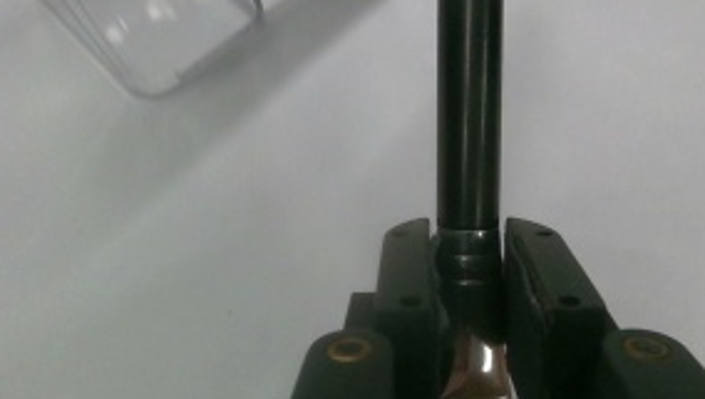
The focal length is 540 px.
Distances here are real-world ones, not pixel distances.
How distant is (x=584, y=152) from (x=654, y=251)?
38 mm

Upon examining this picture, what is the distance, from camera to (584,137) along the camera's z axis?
0.166 meters

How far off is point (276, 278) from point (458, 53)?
9.0 centimetres

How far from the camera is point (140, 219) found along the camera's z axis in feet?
0.504

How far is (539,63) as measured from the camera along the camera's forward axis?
173mm

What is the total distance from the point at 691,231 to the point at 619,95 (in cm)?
5.0

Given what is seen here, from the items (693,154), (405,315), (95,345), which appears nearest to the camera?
(405,315)

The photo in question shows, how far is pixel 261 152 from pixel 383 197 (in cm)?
3.7

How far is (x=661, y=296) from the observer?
0.496ft

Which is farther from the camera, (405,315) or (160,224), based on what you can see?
(160,224)

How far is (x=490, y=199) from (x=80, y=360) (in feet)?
0.378

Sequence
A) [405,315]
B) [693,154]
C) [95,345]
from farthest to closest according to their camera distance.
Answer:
1. [693,154]
2. [95,345]
3. [405,315]

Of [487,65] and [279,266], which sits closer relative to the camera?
[487,65]

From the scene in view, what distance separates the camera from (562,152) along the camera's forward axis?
16.4cm

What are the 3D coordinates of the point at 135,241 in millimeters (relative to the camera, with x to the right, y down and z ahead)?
(-58, 12, 152)

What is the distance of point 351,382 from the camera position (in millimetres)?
63

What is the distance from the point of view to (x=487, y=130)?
80mm

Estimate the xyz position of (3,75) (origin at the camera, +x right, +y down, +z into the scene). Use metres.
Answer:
(-0.097, -0.034, 0.165)

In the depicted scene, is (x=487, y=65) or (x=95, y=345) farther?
(x=95, y=345)

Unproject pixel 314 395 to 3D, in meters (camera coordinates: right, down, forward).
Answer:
(-0.004, 0.022, 0.061)

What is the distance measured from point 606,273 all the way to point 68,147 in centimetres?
15.8

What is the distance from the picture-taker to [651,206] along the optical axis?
0.524 ft

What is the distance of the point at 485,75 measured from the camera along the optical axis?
0.079 metres
